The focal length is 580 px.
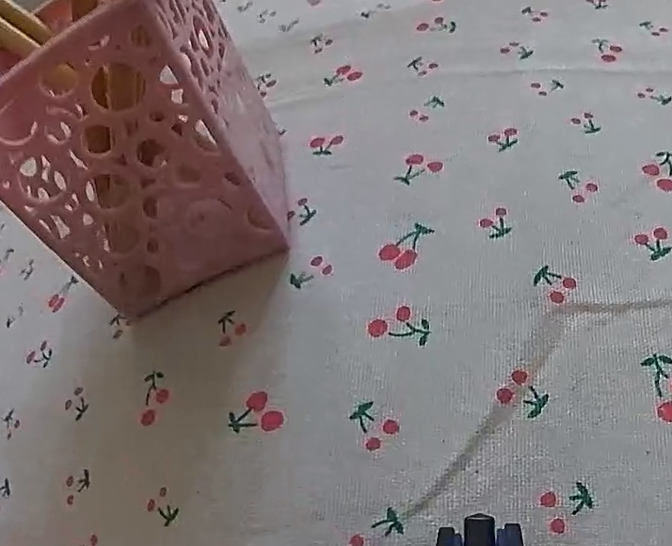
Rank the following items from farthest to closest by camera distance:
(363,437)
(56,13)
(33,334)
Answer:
(33,334) > (56,13) > (363,437)

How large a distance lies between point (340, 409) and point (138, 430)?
6.9 cm

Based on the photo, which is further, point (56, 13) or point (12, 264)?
point (12, 264)

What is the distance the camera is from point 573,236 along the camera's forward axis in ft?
0.514

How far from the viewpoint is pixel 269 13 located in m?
0.307

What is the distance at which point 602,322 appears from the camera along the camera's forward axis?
138mm

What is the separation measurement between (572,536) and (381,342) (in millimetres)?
72

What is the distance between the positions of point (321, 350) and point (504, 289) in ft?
0.176

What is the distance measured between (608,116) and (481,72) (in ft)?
0.181

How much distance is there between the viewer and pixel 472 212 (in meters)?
0.175

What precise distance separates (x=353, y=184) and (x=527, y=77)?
80 millimetres

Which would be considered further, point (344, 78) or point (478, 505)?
point (344, 78)

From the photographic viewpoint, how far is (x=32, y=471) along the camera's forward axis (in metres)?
0.180

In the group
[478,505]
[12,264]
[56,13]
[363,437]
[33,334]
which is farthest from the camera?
[12,264]

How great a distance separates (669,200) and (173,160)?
14.4 cm

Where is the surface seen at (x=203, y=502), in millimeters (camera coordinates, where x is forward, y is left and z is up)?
(147, 38, -60)

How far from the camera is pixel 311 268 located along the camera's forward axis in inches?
7.19

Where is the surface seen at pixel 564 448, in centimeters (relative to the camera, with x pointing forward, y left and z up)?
(12.2, -5.2, -4.0)

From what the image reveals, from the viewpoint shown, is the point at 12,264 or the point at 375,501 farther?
the point at 12,264

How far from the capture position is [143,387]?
18.0 cm

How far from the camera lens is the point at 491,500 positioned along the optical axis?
0.120m

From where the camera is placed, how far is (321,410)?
150 millimetres

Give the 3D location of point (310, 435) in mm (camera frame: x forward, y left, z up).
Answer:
(147, 7, -42)
